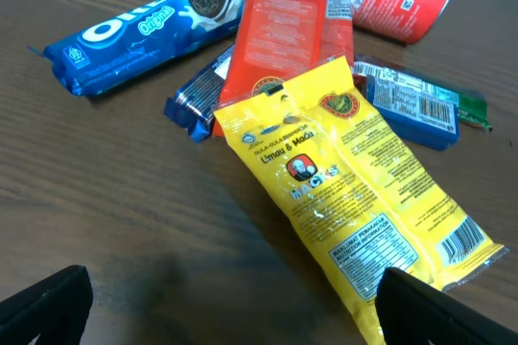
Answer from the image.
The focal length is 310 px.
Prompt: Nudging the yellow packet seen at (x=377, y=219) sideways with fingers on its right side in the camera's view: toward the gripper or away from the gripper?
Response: Toward the gripper.

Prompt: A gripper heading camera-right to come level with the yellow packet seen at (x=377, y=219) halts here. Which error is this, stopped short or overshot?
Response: Stopped short.

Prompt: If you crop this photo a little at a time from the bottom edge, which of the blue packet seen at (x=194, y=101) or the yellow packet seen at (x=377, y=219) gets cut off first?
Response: The yellow packet.

